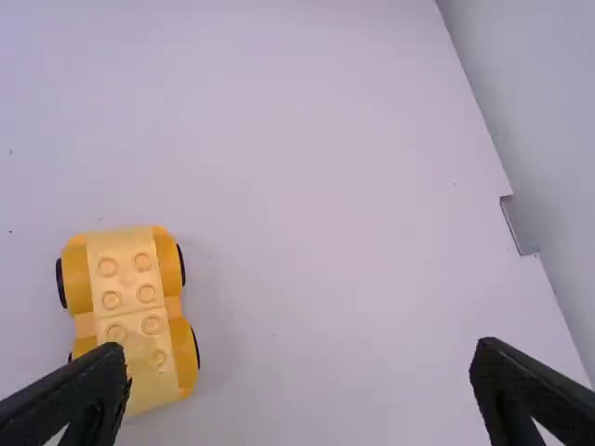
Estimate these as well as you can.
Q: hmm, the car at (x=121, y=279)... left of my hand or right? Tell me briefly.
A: Horizontally, the car at (x=121, y=279) is offset from the gripper to the left.
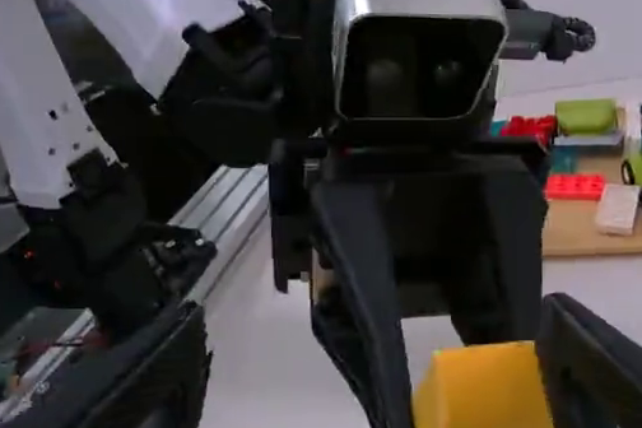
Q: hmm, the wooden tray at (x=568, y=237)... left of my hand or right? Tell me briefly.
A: Horizontally, the wooden tray at (x=568, y=237) is offset from the gripper to the right.
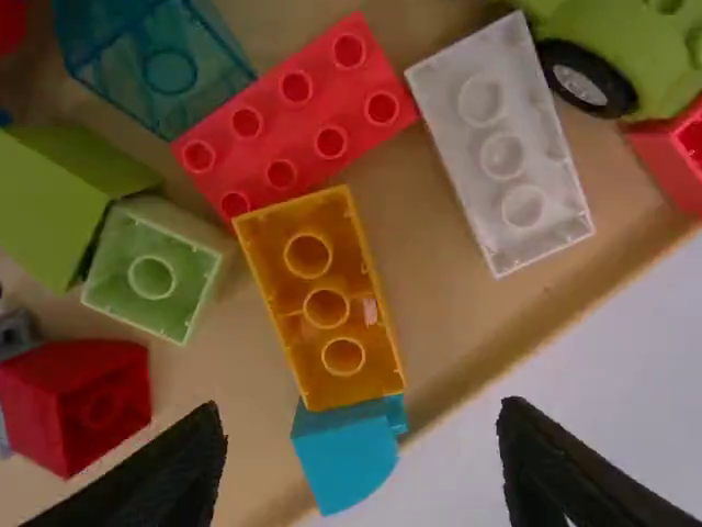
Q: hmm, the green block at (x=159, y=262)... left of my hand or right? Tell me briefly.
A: Horizontally, the green block at (x=159, y=262) is offset from the gripper to the left.
